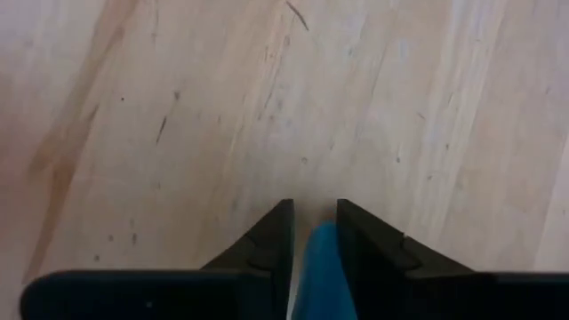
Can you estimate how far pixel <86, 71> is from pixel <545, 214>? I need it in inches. Roughly 7 inches
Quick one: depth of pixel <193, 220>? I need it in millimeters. Roughly 93 millimeters
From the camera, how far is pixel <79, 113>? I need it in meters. Roughly 0.08 meters
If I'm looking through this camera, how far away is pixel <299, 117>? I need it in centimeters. Roughly 10 centimeters
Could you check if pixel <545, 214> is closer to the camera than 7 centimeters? No
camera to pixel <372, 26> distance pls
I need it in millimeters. Roughly 98 millimeters
